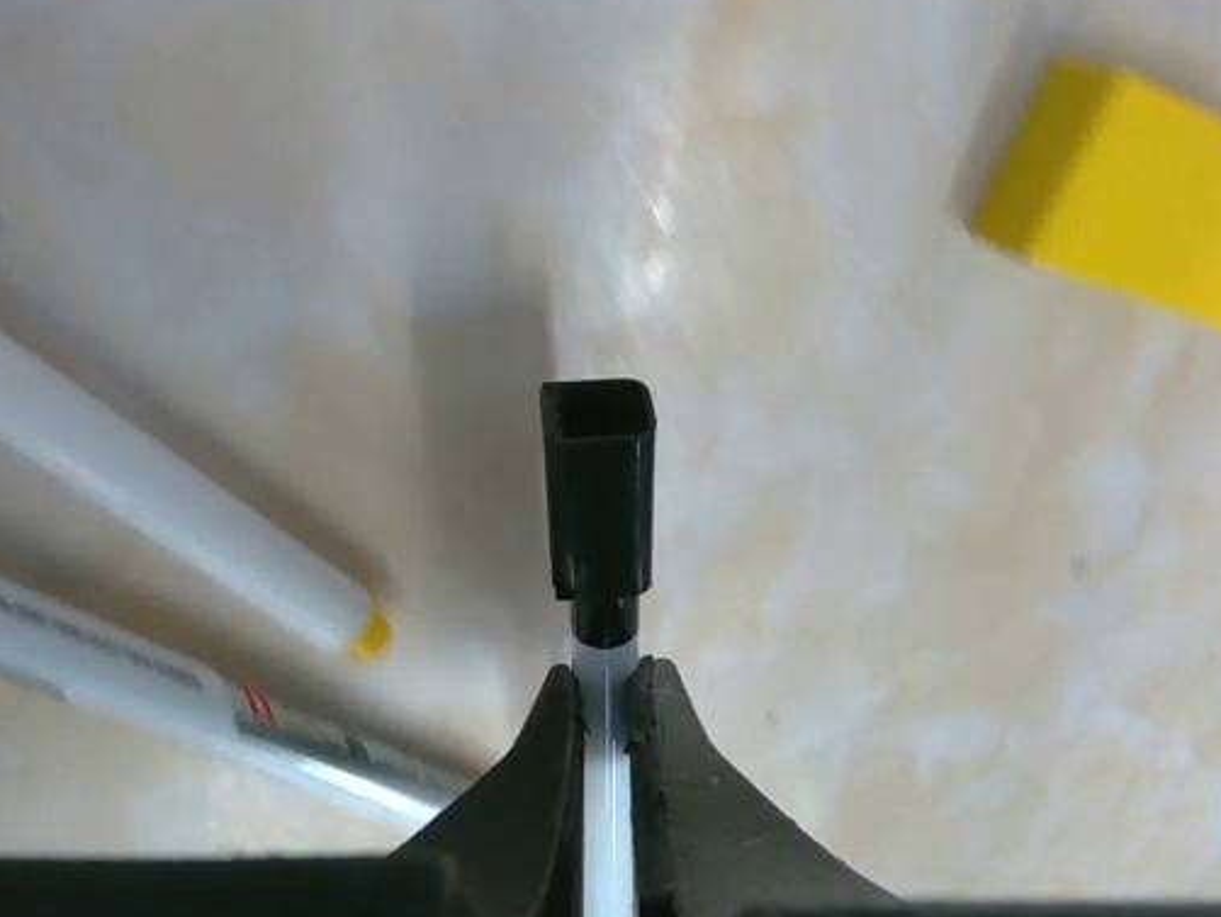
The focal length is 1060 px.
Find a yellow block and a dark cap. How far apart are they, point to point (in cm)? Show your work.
Yellow block: at (1149, 198), depth ≈ 13.6 cm
Dark cap: at (597, 409), depth ≈ 11.8 cm
Gap in the image plane ≈ 7.8 cm
Depth gap = 13.6 - 11.8 = 1.8 cm
Distance = √(gap in the image plane² + depth gap²) = √(7.8² + 1.8²) = 8.0 cm
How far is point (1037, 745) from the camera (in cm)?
22.1
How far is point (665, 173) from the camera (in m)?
0.125
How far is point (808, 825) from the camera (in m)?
0.209
